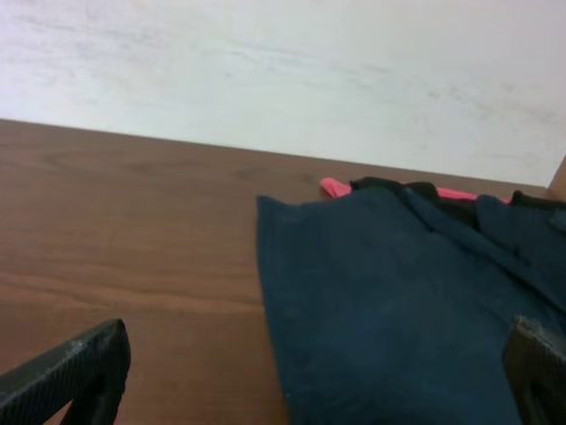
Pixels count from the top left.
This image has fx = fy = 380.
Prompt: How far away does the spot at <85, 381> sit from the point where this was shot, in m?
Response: 0.082 m from the camera.

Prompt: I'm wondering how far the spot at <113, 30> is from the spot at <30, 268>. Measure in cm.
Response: Around 34.1 cm, point to point.

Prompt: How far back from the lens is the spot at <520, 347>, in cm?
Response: About 8.5 cm from the camera.

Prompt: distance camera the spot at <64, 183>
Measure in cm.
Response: I'd estimate 45.7 cm.

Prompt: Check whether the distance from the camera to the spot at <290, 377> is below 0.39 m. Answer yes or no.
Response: Yes.

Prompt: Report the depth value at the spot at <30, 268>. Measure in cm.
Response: I'd say 33.7 cm.

